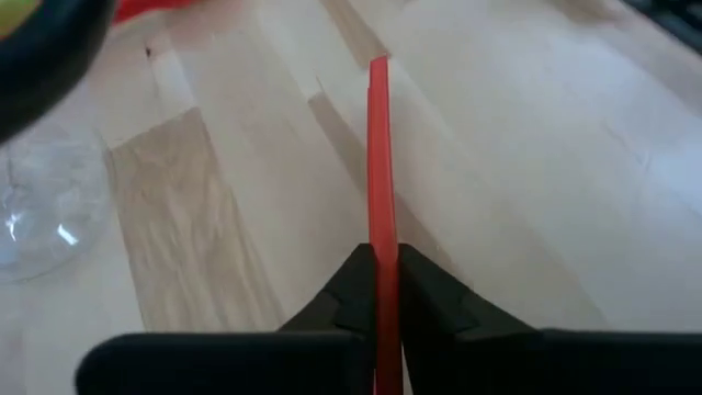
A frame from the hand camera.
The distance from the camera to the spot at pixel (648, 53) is 14.4 cm.
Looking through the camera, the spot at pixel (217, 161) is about 14.9 cm away.
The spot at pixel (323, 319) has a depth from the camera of 6.2 cm.
